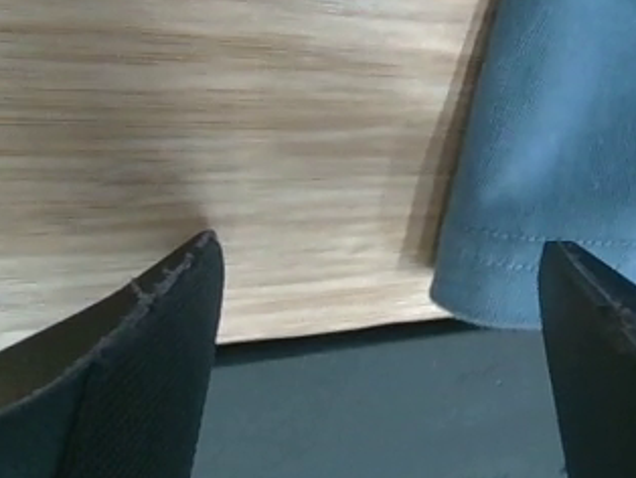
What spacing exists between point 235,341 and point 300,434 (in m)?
0.034

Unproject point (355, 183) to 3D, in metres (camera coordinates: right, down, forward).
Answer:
(0.008, -0.011, 0.159)

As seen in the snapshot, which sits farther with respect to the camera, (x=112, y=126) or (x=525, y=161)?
(x=525, y=161)

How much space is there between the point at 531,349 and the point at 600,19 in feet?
0.307

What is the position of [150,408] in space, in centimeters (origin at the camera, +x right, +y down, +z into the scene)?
(-2.2, 2.3, 11.3)

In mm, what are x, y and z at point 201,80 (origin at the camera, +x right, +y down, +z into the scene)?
(-19, -27, 135)

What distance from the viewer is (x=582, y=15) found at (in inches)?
5.87

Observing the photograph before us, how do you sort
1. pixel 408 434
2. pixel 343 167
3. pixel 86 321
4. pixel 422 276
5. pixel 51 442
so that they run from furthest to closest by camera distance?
pixel 408 434 → pixel 422 276 → pixel 343 167 → pixel 86 321 → pixel 51 442

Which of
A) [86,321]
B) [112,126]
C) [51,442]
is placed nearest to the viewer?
[51,442]

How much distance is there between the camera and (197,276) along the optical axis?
13.7 cm

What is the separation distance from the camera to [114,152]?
13.6 centimetres

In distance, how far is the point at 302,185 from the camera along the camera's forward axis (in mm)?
154

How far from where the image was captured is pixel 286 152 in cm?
14.9

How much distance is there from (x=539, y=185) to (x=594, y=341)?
0.188ft

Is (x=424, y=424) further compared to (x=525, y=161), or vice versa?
(x=424, y=424)

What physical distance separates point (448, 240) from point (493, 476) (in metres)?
0.097

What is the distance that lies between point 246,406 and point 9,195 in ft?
0.232

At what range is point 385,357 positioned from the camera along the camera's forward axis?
0.617 feet

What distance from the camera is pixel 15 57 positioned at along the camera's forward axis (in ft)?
0.399

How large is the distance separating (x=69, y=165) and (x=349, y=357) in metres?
0.079

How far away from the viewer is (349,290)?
175mm

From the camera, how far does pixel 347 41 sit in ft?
0.462

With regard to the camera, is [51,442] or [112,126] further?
[112,126]
